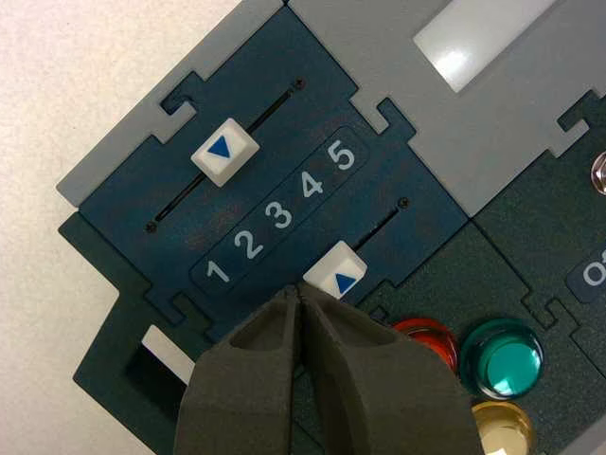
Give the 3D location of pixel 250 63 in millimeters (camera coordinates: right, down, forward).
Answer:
(-18, -55, 138)

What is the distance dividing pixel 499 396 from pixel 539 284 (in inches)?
1.76

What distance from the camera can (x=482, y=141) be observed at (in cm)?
15.2

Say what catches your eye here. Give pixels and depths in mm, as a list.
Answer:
- bottom slider [335,269]: 143 mm

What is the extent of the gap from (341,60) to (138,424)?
0.152 m

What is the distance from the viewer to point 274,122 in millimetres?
141

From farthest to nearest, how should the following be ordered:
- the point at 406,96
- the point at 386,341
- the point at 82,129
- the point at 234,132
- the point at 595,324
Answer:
the point at 82,129 → the point at 595,324 → the point at 406,96 → the point at 234,132 → the point at 386,341

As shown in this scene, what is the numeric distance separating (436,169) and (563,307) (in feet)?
0.246

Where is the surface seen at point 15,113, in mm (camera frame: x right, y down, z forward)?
(-155, -62, 208)

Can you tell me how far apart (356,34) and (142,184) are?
9.0 centimetres

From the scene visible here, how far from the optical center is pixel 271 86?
0.458 feet

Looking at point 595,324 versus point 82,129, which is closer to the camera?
point 595,324

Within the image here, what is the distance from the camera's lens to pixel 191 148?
0.139 meters

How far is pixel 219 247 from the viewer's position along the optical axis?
14.4cm

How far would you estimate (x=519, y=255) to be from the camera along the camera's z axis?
0.159 metres

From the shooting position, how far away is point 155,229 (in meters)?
0.140

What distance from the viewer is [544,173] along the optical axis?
0.514 feet

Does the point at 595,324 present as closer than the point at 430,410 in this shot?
No
